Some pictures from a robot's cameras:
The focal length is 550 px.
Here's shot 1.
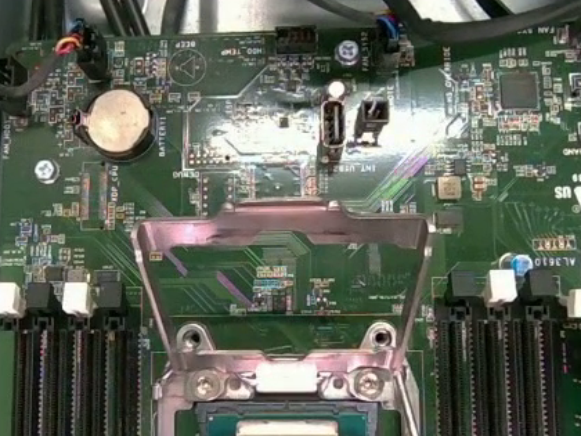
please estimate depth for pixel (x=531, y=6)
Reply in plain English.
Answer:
The camera sees pixel (x=531, y=6) at a depth of 191 mm.
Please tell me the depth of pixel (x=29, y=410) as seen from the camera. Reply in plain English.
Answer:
In camera coordinates, pixel (x=29, y=410) has a depth of 154 mm.
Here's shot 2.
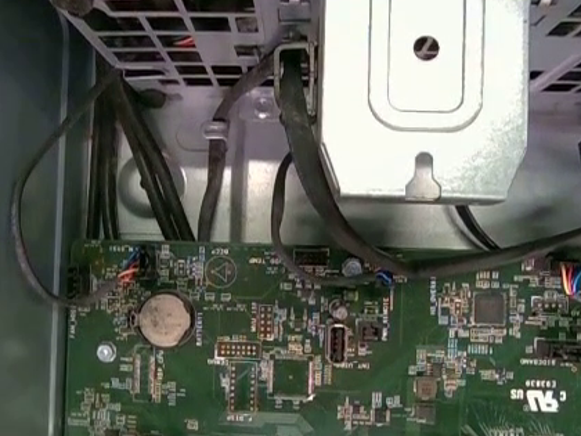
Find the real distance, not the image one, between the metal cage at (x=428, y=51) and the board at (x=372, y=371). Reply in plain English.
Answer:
As the crow flies, the metal cage at (x=428, y=51) to the board at (x=372, y=371) is 122 mm.
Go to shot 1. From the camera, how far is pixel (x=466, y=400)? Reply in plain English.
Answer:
Pixel (x=466, y=400) appears at a camera distance of 155 mm.
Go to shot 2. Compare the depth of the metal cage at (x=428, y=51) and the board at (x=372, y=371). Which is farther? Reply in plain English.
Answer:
Of the metal cage at (x=428, y=51) and the board at (x=372, y=371), the more distant from the viewpoint is the board.
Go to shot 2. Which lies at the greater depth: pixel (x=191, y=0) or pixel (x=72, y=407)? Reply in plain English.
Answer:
In terms of distance to the camera, between pixel (x=191, y=0) and pixel (x=72, y=407) the larger belongs to pixel (x=72, y=407).
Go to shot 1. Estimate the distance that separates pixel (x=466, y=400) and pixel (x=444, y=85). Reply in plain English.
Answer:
In the real scene, pixel (x=466, y=400) and pixel (x=444, y=85) are separated by 95 mm, point to point.
